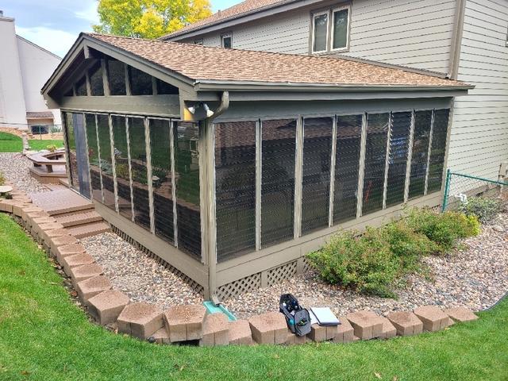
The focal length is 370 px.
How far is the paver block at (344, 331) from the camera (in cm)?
415.6
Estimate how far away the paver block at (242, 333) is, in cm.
381.2
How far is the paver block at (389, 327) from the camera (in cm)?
430.9
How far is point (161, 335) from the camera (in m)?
3.63
